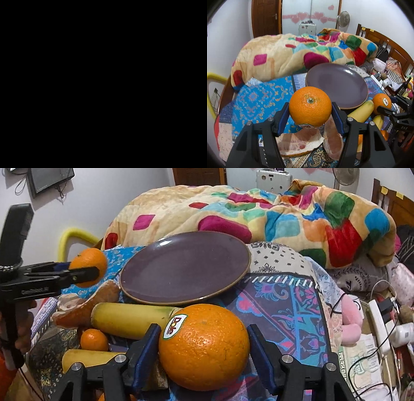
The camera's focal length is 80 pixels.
<question>Is the bunched colourful blanket at 297,51 out past 270 mm from the camera?
(A) Yes
(B) No</question>
<answer>A</answer>
<question>The empty purple plate at 336,82 is how far from the camera?
(A) 236 mm
(B) 136 mm</question>
<answer>A</answer>
<question>How far into the scene is point 376,87, counting from the camera?
(A) 472 mm
(B) 1988 mm
(C) 230 mm
(D) 969 mm</question>
<answer>C</answer>
<question>depth from camera for point 315,40
(A) 486 mm
(B) 839 mm
(C) 282 mm
(D) 1448 mm</question>
<answer>B</answer>
<question>How much further from the lens than point 297,121 is point 324,134?
(A) 14 mm
(B) 21 mm
(C) 32 mm</question>
<answer>C</answer>
<question>How far is point 376,87 located from the bunched colourful blanket at 297,51?
(A) 893 mm
(B) 416 mm
(C) 194 mm</question>
<answer>B</answer>
<question>For this image, determine the depth of point 376,104.
(A) 301 mm
(B) 141 mm
(C) 646 mm</question>
<answer>B</answer>
<question>Estimate the distance between the camera and point 255,31.
(A) 841 mm
(B) 5484 mm
(C) 1571 mm
(D) 2935 mm</question>
<answer>C</answer>
